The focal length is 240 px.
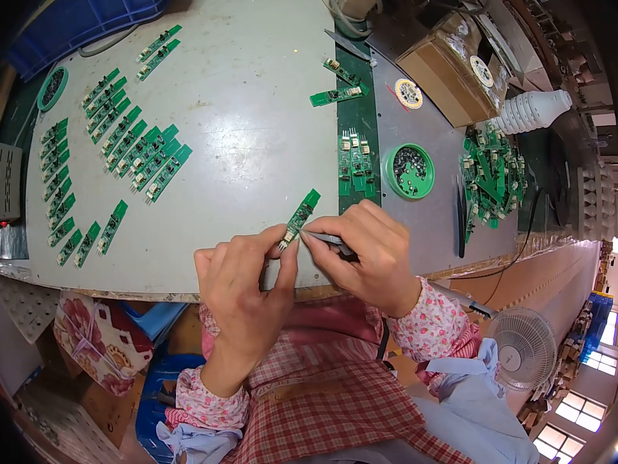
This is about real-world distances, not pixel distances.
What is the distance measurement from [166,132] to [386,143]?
242 millimetres

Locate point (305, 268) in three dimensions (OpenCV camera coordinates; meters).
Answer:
(-0.003, 0.037, 0.240)

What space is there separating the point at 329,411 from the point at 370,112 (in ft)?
1.099

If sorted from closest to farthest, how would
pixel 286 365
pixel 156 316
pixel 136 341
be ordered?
pixel 286 365 → pixel 136 341 → pixel 156 316

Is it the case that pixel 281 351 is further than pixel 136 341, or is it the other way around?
pixel 136 341

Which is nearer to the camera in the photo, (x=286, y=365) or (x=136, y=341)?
(x=286, y=365)

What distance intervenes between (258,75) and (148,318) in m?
0.655

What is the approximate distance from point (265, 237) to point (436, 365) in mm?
288

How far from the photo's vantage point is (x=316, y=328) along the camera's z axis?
386mm

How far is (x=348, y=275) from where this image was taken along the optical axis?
0.696ft

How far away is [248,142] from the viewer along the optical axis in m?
0.215

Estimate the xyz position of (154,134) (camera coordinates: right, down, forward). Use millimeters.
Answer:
(-157, -97, 188)

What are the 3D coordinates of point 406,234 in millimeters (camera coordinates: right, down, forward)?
(89, 2, 204)

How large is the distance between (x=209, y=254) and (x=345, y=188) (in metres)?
0.152

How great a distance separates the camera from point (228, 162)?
8.34 inches

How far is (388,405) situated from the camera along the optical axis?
198mm

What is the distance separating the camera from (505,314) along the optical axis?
1.871 feet

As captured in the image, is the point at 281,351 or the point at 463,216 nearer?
the point at 463,216

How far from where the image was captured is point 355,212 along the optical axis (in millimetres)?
199

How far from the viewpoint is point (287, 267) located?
0.215 m

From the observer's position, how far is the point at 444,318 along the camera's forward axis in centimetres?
22.5

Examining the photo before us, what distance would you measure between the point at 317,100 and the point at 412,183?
0.147 meters

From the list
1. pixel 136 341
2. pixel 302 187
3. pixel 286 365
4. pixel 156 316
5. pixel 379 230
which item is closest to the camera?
pixel 379 230
